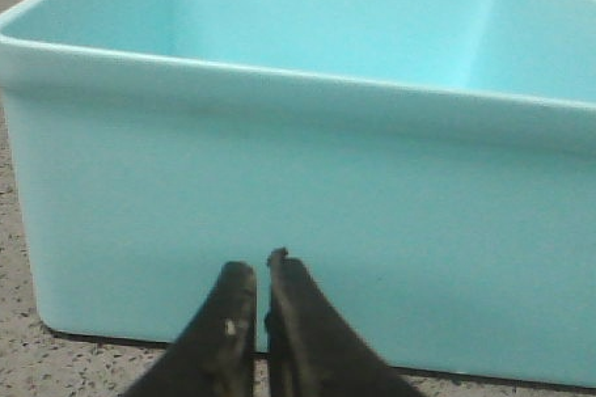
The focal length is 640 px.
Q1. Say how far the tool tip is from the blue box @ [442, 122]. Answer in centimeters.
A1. 8.3

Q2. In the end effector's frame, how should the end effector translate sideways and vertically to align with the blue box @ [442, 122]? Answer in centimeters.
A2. right 4.9 / up 2.0

